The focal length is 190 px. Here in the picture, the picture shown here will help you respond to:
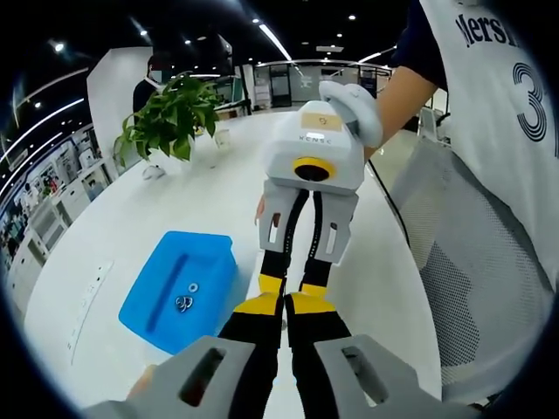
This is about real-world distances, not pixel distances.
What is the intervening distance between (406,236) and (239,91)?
174.9 centimetres

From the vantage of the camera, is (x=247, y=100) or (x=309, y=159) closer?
(x=309, y=159)

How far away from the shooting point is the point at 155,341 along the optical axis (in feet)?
0.392

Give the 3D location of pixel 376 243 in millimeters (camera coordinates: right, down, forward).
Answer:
(153, 52, 269)

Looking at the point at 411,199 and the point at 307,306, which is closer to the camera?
the point at 307,306

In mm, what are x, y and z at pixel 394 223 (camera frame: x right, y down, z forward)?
(207, 24, 297)

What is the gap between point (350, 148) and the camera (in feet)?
0.330

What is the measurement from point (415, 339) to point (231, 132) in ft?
3.836

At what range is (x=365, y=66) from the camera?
411.4 centimetres

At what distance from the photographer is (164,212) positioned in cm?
39.1

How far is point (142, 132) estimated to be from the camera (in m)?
0.394

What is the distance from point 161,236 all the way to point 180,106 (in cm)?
34.8

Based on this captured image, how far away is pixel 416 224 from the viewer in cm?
28.4

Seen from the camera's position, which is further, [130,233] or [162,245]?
[130,233]

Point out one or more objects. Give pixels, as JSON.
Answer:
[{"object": "white jersey", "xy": [490, 122]}]

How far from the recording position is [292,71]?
4759 mm

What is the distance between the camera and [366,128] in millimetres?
106

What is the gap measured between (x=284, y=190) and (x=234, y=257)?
0.164 metres
